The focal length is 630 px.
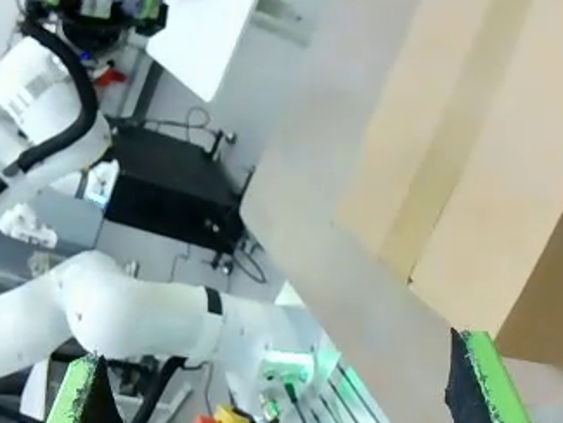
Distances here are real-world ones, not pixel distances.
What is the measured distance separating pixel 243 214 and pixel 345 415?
36.3 cm

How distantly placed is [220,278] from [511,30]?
8.615 ft

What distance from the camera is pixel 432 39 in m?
0.515

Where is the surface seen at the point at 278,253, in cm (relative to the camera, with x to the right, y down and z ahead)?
(-0.5, 5.9, 87.7)

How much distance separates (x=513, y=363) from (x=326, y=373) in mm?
470

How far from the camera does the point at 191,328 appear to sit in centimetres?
85.9

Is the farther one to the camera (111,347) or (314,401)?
(314,401)

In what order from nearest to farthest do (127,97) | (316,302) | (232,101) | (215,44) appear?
(316,302) < (215,44) < (232,101) < (127,97)

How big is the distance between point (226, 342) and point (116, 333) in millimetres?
183

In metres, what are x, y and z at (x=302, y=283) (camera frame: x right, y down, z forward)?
(0.027, 0.091, 0.799)

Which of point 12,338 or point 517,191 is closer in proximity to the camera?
point 517,191

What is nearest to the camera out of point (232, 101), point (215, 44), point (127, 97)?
point (215, 44)

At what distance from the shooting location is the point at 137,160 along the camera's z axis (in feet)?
9.270

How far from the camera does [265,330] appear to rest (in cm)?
92.5

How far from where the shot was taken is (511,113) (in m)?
0.409

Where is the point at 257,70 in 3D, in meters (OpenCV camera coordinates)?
(-0.126, -0.749, 3.289)

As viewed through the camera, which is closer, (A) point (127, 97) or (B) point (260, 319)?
(B) point (260, 319)

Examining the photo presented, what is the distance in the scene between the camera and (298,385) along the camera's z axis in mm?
931

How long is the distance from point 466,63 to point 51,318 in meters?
0.625

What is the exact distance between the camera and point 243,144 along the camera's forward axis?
3166 mm

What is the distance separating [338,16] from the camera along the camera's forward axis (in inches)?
36.69

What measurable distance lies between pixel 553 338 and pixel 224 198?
2530mm

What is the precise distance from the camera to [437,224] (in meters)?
0.447
